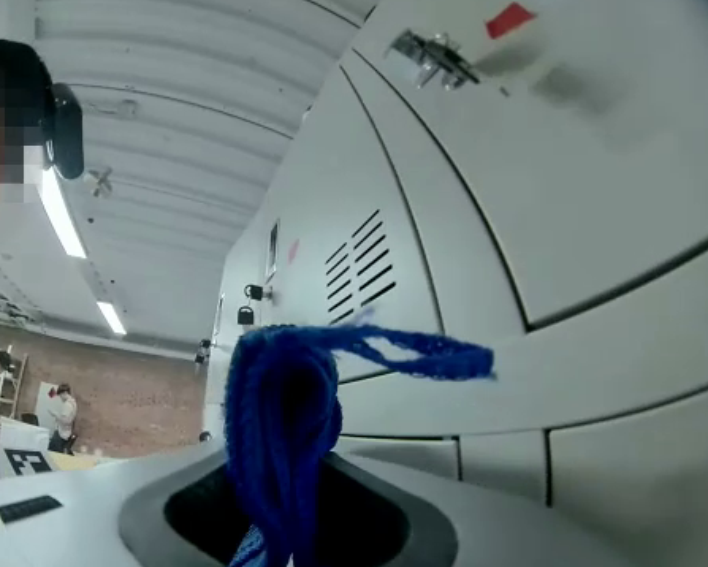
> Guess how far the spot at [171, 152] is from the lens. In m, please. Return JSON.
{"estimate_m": 1.2}
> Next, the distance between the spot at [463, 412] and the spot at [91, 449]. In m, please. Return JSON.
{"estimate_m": 5.3}
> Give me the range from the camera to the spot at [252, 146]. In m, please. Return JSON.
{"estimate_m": 1.4}
